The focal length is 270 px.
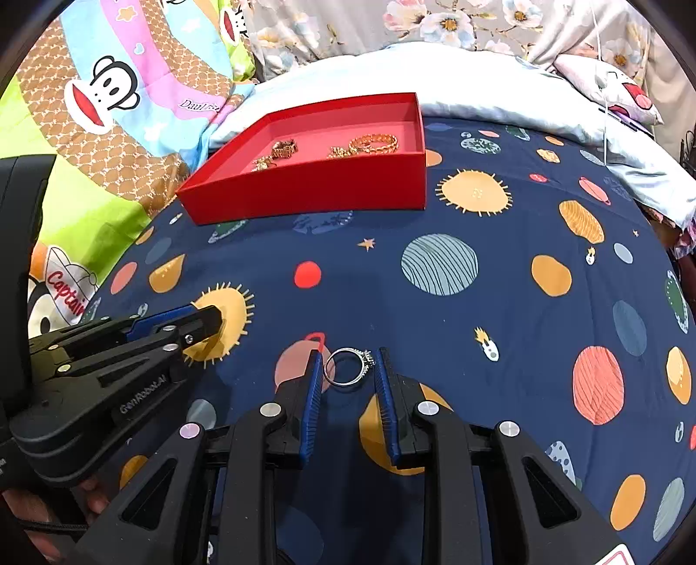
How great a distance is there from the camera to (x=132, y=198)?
306 millimetres

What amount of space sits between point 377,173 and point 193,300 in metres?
0.174

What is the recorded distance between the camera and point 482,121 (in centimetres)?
31.7

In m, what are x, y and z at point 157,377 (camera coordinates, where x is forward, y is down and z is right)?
(0.077, 0.031, -0.070)

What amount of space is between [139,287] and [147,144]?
1.227 ft

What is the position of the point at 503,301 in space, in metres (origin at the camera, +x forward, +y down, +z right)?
(0.144, 0.005, 0.092)

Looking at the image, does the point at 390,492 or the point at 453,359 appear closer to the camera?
the point at 390,492

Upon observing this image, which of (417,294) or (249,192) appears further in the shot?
(249,192)

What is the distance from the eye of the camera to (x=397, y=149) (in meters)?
0.280

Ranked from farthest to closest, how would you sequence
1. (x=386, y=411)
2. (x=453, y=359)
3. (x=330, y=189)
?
(x=330, y=189) > (x=453, y=359) > (x=386, y=411)

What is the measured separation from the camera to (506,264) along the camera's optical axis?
0.520 ft

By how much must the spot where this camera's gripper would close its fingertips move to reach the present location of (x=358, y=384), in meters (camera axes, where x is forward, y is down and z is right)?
(0.004, 0.011, 0.003)

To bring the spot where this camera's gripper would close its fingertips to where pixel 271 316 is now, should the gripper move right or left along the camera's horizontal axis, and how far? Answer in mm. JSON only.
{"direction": "left", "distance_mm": 52}

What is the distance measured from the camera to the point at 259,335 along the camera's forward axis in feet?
0.533

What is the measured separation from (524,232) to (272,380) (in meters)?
0.204

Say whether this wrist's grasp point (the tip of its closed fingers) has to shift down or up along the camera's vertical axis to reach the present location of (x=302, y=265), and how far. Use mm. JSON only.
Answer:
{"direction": "up", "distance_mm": 56}

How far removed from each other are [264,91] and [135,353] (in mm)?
857

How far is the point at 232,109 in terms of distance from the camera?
498 millimetres

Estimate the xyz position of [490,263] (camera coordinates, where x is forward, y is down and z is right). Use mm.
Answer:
(161, -19, 94)

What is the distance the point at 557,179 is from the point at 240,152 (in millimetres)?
400

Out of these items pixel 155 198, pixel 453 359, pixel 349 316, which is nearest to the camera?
pixel 453 359

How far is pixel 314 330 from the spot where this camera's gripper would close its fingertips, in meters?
0.038

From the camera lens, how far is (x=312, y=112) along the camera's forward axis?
0.351 meters

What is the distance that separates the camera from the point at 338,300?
167 mm

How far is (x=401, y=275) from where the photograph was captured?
169 mm

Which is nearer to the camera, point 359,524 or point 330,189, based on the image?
point 359,524
